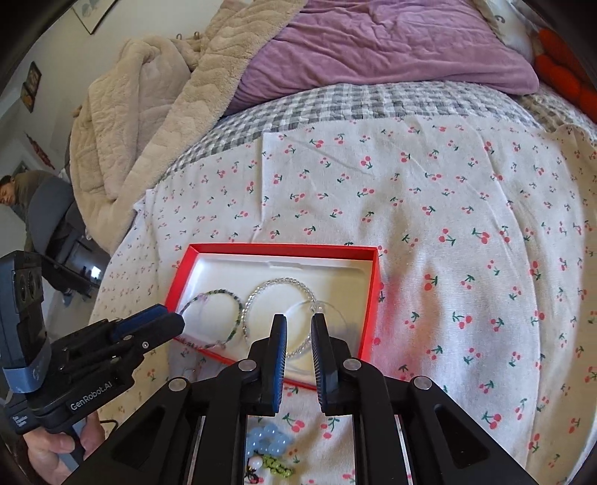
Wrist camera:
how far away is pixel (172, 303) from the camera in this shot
19 cm
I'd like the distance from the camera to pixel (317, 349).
9 cm
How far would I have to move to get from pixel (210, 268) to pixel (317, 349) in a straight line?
15 cm
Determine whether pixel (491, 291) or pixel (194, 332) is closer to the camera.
pixel (491, 291)
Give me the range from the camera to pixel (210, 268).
21 cm
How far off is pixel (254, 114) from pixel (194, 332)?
39 cm
